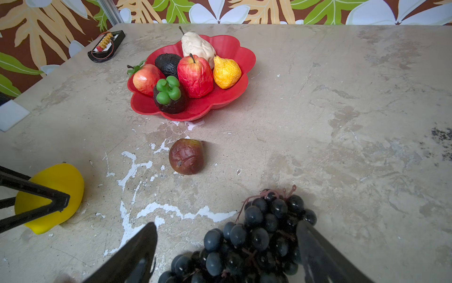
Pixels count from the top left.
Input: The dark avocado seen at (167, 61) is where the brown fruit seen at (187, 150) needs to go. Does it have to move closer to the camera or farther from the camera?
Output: farther
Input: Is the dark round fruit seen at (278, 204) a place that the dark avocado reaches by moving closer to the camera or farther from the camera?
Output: closer
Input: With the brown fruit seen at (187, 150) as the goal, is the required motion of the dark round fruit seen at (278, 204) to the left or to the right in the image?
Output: left
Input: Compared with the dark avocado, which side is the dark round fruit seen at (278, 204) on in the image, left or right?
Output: right
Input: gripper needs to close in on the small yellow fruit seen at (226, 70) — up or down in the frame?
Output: up
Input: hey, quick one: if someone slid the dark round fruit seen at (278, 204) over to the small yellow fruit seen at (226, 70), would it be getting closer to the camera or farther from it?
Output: farther
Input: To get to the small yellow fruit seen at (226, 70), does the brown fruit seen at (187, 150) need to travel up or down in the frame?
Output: up
